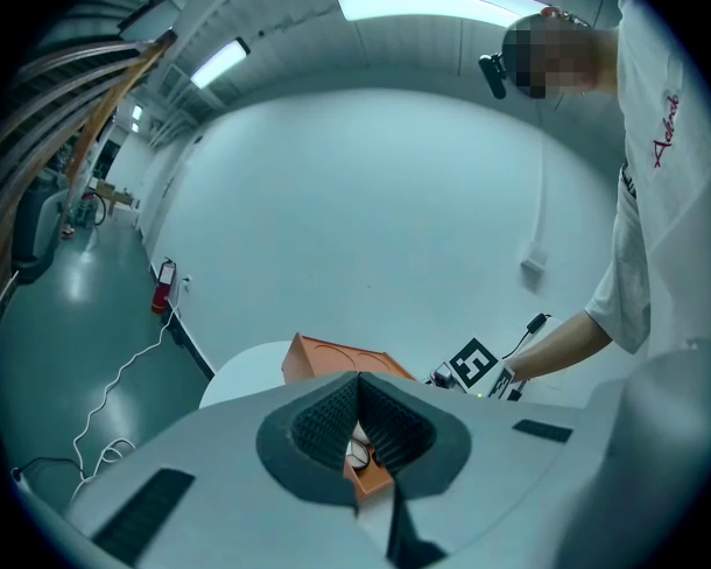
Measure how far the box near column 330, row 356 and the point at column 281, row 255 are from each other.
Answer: roughly 62.3 cm
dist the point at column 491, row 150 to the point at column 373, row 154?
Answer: I get 56.5 cm.
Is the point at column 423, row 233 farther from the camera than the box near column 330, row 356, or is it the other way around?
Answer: The point at column 423, row 233 is the more distant one.
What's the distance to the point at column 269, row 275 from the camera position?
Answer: 78.4 cm.
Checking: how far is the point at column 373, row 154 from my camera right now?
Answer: About 72.9 cm from the camera.
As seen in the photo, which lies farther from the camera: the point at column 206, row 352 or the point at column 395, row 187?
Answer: That's the point at column 206, row 352.
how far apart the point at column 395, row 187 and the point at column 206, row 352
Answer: 138.1 cm or so.
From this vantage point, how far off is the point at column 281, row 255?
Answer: That's 78.1 cm.
